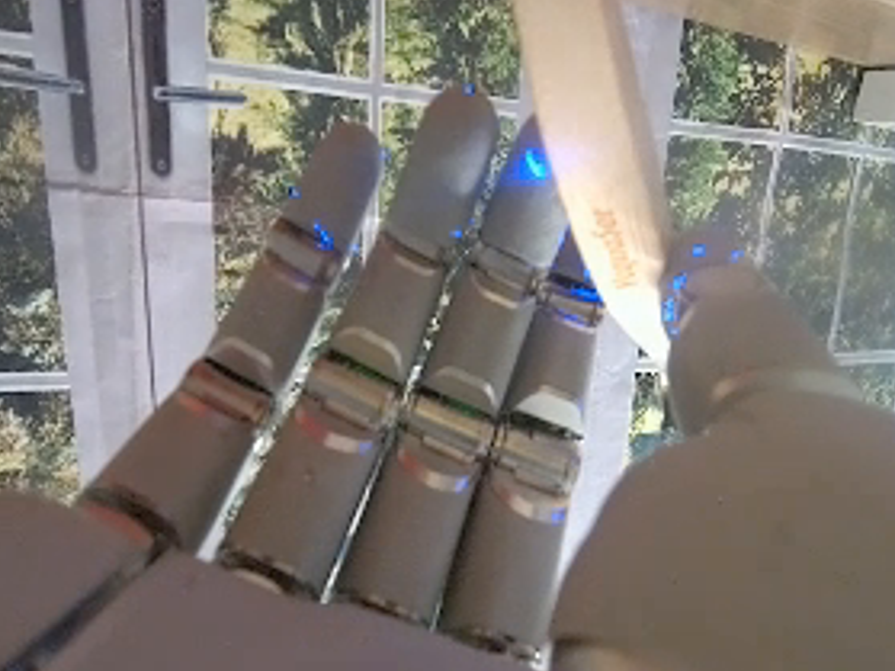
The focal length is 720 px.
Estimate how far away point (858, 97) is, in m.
0.68
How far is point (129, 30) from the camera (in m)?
0.45
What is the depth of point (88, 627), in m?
0.06
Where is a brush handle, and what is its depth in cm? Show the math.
Location: (588, 101)
Edge pixels: (544, 133), (646, 106)
Size in the image = sqrt((646 - 544)^2 + (133 - 106)^2) = 106 px
Actual size: about 1.5 cm
Depth = focal length * actual size / size in the image = 720 * 1.5 / 106 = 10.2 cm
